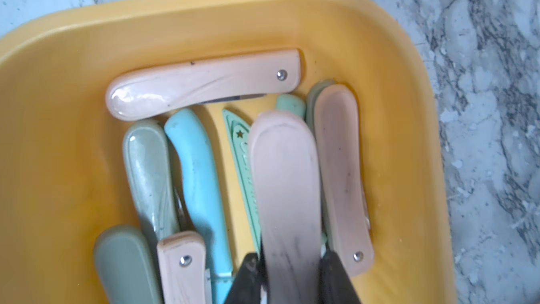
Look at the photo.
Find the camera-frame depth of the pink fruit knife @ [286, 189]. 3.3 in from the camera.
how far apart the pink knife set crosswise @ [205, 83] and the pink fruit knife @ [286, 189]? Approximately 3.0 in.
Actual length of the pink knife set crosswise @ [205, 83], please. About 3.9 in.
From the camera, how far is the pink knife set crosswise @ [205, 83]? About 5.4 in.
